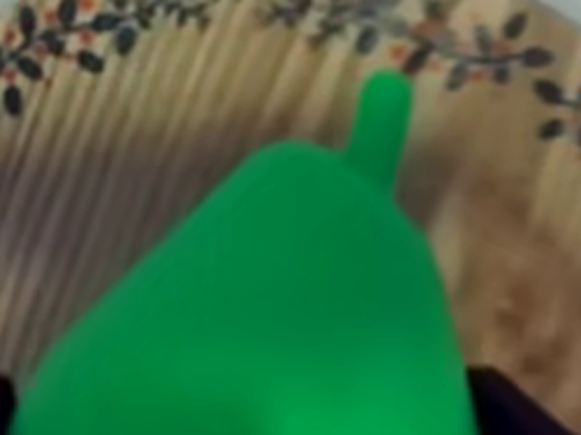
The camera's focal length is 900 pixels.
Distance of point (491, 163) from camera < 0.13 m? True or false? false
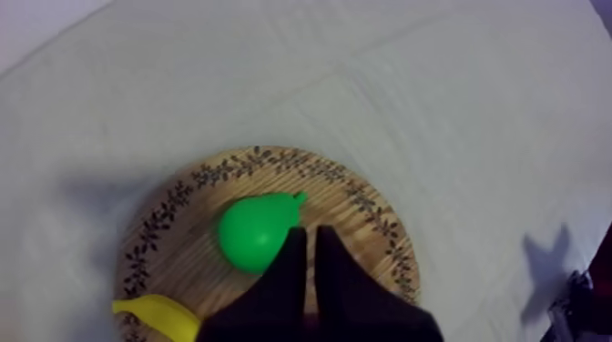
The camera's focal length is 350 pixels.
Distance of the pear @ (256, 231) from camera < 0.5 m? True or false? true
